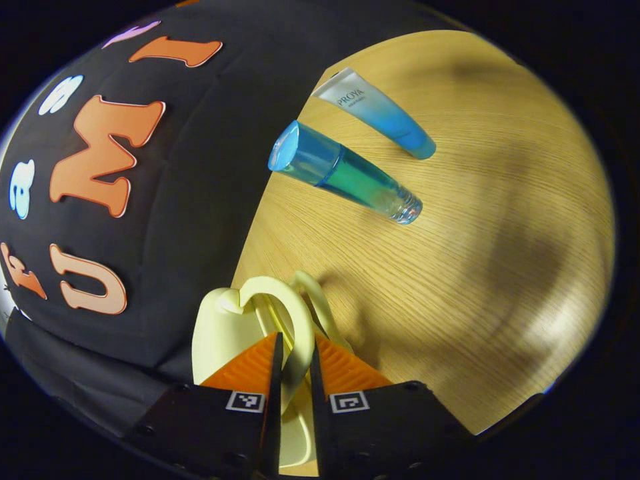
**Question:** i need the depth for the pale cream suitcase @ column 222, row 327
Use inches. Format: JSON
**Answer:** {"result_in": 6.5}

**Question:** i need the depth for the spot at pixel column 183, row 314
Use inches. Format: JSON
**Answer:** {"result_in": 26.7}

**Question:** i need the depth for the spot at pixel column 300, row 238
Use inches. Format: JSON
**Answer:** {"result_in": 17.5}

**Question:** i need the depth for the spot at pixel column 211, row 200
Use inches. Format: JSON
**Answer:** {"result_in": 23.8}

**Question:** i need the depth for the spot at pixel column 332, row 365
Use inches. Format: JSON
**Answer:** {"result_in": 3.7}

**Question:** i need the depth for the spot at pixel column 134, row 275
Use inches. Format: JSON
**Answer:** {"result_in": 20.2}

